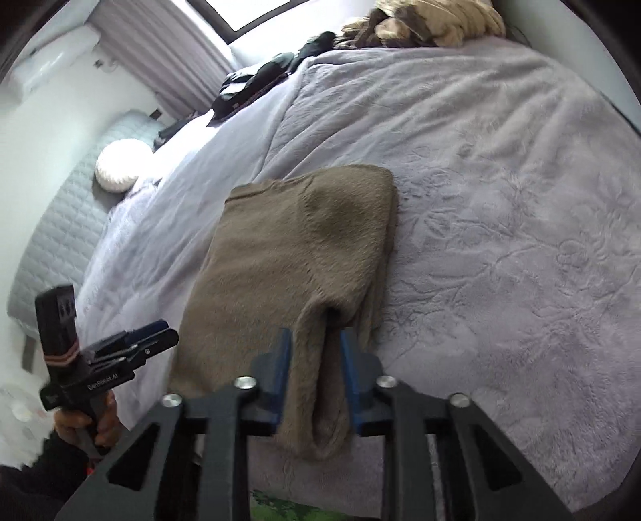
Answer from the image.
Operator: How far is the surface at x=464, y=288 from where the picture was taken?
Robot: around 15.5 centimetres
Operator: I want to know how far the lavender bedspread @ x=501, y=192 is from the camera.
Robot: around 17.3 centimetres
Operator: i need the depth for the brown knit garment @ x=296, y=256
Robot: around 20.6 centimetres
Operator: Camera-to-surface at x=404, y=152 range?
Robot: around 25.7 centimetres
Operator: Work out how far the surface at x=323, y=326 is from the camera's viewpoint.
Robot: around 15.7 centimetres
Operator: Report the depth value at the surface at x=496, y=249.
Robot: around 15.6 centimetres
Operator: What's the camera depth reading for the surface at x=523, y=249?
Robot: around 14.2 centimetres
